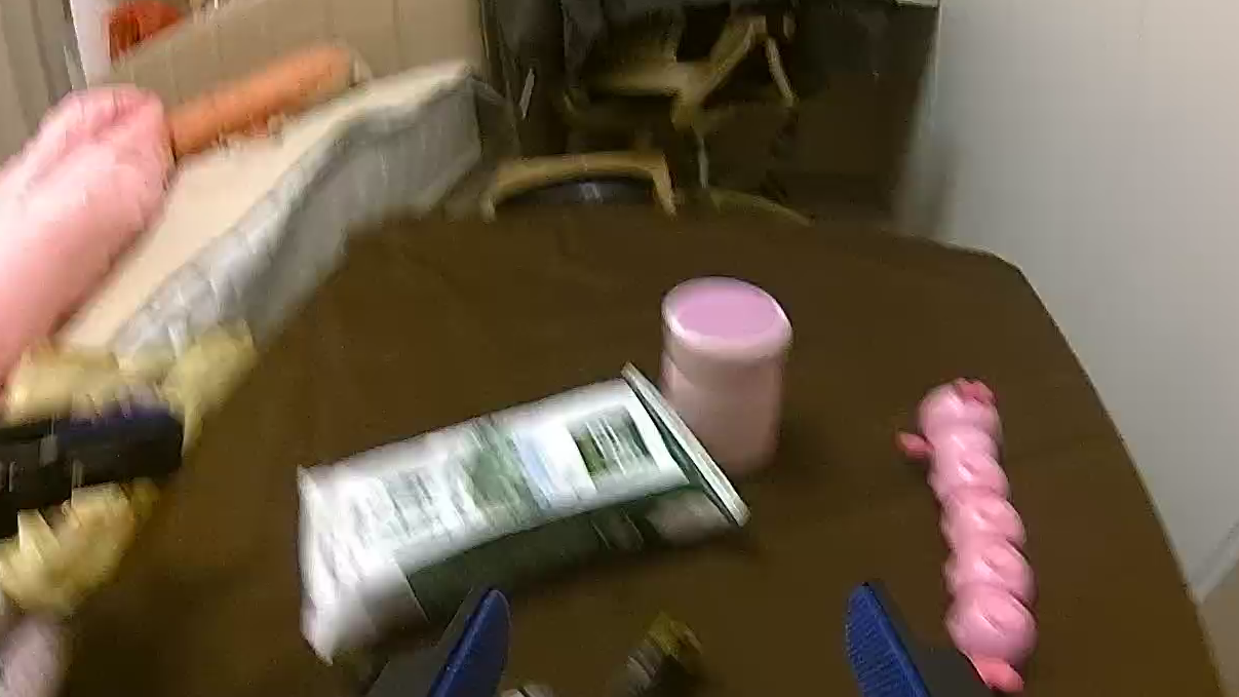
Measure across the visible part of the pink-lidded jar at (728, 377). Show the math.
True size ≈ 5.1 cm
Edge pixels: (660, 376), (783, 378)
Apparent size = √((783 - 660)² + (378 - 376)²) = 123 px
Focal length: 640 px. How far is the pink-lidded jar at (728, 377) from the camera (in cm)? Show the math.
Depth = focal length · true size / apparent size = 640 · 5.1 / 123 = 26.5 cm
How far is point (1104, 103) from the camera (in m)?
0.526
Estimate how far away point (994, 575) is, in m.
0.213
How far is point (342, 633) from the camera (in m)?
0.189
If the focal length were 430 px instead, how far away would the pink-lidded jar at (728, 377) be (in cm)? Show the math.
Depth = focal length · true size / apparent size = 430 · 5.1 / 123 = 17.8 cm
